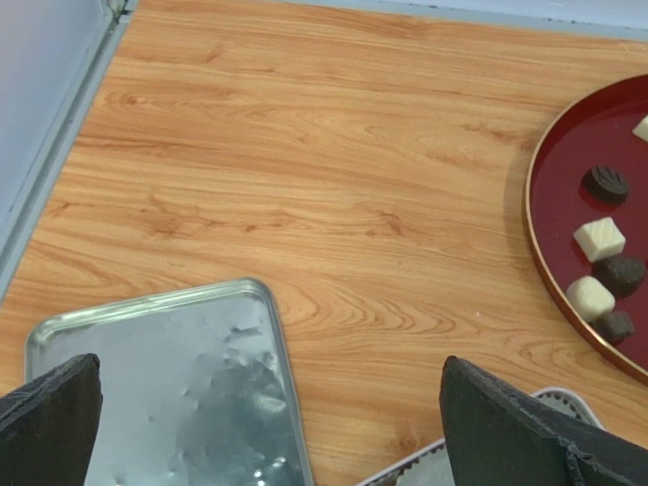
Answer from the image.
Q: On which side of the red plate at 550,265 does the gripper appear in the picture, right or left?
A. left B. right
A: A
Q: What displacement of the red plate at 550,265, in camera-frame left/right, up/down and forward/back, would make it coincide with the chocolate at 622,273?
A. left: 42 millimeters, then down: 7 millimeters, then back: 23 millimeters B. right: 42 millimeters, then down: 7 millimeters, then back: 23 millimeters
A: B
